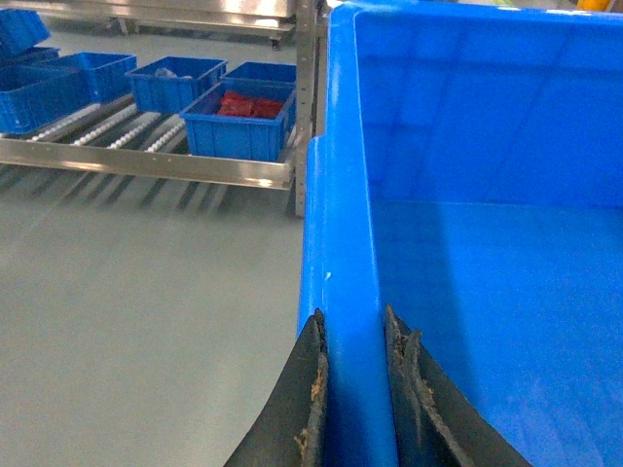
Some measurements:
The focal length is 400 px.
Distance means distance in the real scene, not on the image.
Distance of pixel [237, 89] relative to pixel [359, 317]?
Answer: Just about 1.729 m.
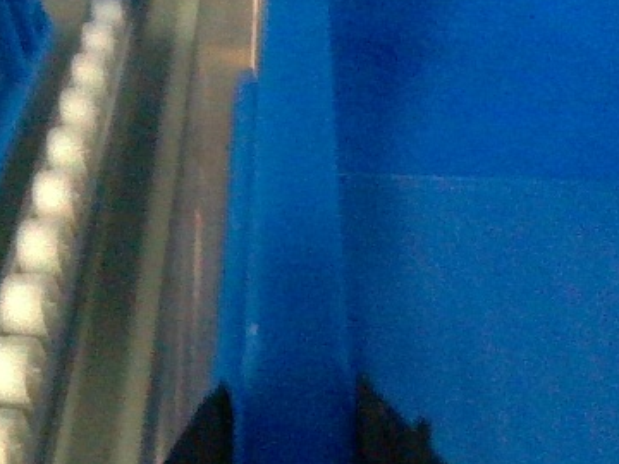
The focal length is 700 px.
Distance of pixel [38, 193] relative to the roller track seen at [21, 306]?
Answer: Just about 0.077 m.
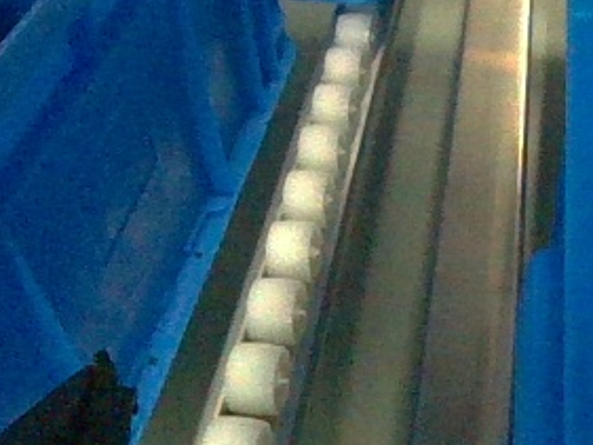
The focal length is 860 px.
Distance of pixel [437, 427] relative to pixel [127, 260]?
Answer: Just about 0.132 m.
